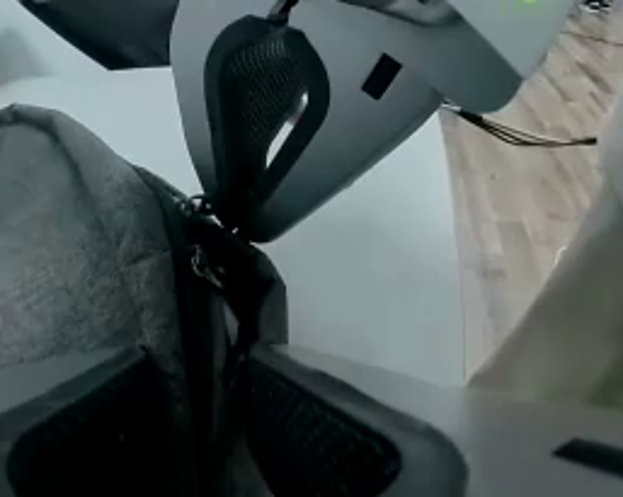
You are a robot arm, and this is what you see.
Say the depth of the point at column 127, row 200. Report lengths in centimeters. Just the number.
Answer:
12.9
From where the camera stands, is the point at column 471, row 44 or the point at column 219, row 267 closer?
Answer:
point at column 471, row 44
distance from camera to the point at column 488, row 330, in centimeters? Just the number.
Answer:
98.2
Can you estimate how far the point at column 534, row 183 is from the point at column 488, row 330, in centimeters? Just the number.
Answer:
68.5
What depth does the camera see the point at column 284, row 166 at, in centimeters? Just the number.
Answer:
13.2
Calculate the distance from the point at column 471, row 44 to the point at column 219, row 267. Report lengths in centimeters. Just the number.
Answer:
10.6
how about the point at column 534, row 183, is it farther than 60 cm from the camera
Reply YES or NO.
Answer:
YES
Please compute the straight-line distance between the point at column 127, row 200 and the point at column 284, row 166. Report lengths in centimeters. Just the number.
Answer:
6.3
